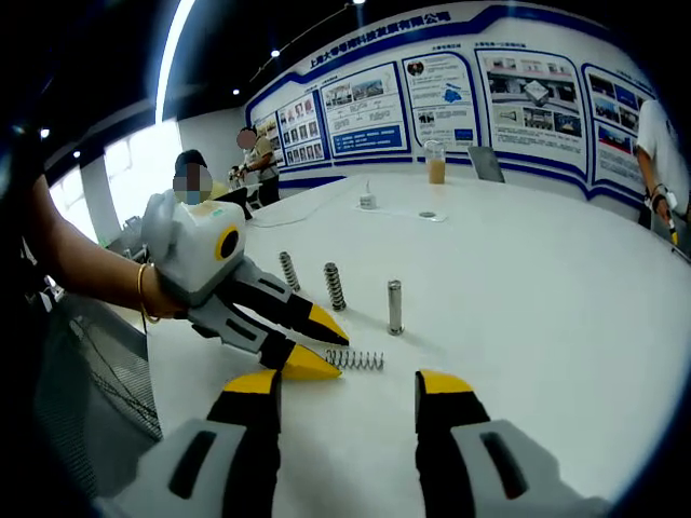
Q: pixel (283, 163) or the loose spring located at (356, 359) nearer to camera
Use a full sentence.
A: Comparing pixel (283, 163) with the loose spring located at (356, 359), the nearer to the camera is the loose spring located at (356, 359).
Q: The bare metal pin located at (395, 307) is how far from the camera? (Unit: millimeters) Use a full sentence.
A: Along the camera's viewing axis, the bare metal pin located at (395, 307) is 199 millimeters out.
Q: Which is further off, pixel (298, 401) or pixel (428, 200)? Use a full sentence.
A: When pixel (298, 401) and pixel (428, 200) are compared by camera distance, the farther is pixel (428, 200).
